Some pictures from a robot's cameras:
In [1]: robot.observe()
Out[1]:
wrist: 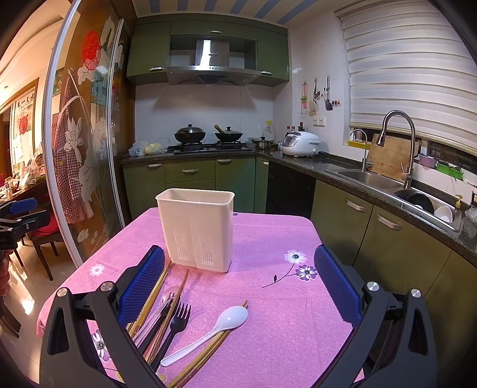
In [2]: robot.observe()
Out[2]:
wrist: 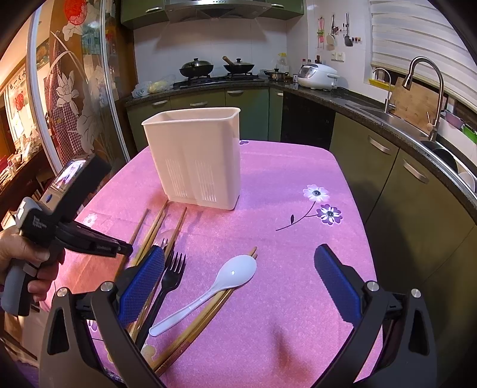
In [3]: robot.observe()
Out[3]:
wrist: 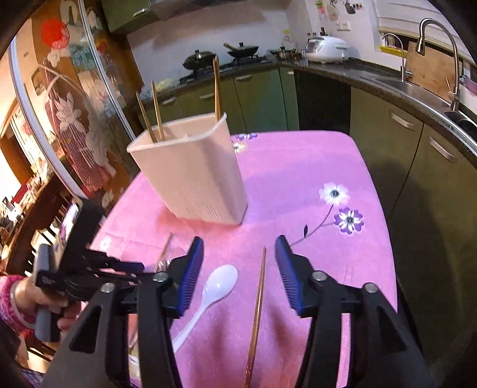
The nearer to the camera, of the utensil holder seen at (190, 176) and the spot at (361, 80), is the utensil holder seen at (190, 176).
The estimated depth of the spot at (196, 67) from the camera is 131.0 cm.
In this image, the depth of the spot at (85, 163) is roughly 81.8 cm.
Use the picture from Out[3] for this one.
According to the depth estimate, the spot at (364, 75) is 59.1 cm from the camera.
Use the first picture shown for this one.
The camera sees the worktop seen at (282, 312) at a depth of 25.8 cm.
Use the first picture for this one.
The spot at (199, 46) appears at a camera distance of 142.2 cm.
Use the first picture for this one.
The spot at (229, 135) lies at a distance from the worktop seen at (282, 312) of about 176.3 cm.
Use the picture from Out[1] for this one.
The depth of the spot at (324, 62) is 126.2 cm.
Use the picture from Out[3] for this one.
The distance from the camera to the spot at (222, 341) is 16.7 cm.
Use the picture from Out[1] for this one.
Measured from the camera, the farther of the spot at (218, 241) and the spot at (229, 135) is the spot at (229, 135).
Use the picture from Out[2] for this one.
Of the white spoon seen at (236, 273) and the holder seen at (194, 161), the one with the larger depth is the holder.
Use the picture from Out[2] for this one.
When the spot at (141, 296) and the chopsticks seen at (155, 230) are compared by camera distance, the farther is the chopsticks seen at (155, 230).
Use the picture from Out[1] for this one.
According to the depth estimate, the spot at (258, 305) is 27.5 cm from the camera.
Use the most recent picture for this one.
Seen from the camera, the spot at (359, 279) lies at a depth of 17.5 cm.
